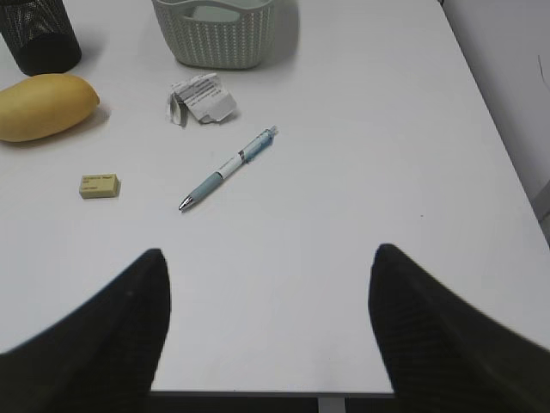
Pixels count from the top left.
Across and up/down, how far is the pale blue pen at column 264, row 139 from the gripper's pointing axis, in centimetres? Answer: Left 0.3 cm, then down 6.3 cm
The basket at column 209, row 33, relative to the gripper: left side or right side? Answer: Left
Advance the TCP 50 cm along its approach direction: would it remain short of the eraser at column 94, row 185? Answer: No
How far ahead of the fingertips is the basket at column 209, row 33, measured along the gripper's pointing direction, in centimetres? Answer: 41.5 cm
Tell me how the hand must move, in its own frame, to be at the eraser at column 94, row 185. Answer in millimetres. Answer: Left 164 mm, then down 89 mm, then forward 275 mm
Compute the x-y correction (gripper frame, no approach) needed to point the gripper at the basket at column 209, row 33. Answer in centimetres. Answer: Left 6.4 cm, then up 3.6 cm
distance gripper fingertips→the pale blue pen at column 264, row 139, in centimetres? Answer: 34.0 cm
